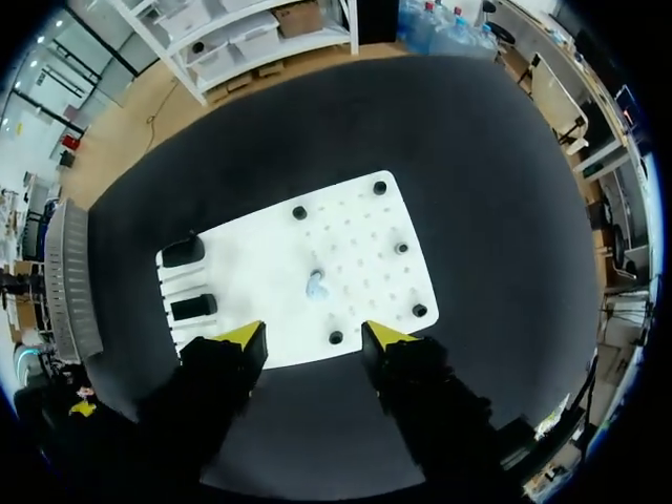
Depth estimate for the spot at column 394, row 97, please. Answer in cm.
22.5 centimeters

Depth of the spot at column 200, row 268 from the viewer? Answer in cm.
21.8 centimeters

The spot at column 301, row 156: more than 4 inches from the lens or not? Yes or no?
yes

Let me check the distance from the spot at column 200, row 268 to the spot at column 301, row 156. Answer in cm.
16.5 centimeters

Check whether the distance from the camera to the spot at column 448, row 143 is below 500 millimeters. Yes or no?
yes

